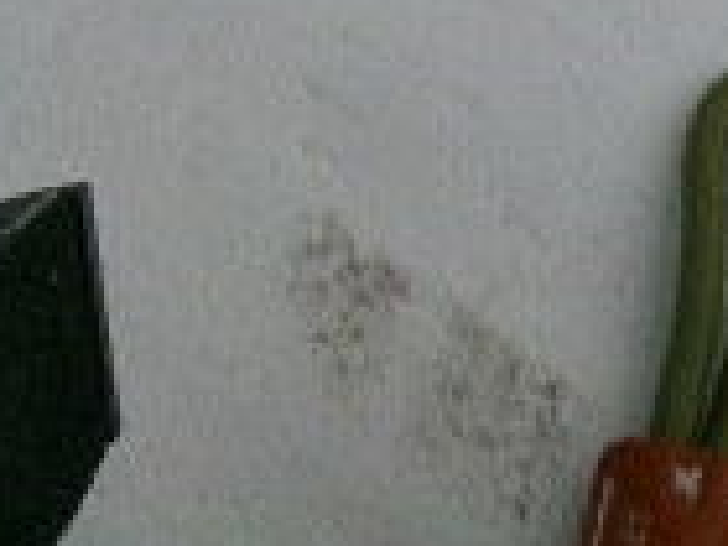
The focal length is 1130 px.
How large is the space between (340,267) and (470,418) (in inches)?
1.21

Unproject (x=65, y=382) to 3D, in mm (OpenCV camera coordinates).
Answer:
(-23, 8, 92)

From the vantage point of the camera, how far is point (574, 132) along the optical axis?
18.4cm

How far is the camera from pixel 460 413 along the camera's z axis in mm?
168

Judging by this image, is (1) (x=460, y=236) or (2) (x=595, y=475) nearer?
(2) (x=595, y=475)

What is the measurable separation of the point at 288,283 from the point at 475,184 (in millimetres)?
34

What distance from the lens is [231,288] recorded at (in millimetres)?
177

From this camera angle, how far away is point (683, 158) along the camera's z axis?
0.177m

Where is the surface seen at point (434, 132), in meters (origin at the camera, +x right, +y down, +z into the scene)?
(0.012, -0.023, 0.185)

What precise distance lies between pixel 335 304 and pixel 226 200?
25 millimetres

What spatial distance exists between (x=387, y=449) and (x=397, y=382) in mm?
10

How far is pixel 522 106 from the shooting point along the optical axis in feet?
0.610

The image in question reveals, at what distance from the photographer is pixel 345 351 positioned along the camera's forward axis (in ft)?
0.565

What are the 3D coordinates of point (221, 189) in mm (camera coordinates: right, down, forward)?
(-22, -13, 183)

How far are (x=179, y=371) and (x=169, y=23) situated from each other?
0.061m

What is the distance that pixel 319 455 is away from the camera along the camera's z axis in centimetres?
16.7

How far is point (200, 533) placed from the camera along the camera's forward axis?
0.164 m

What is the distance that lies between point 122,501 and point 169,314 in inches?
1.10

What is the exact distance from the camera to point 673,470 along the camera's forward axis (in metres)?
0.150
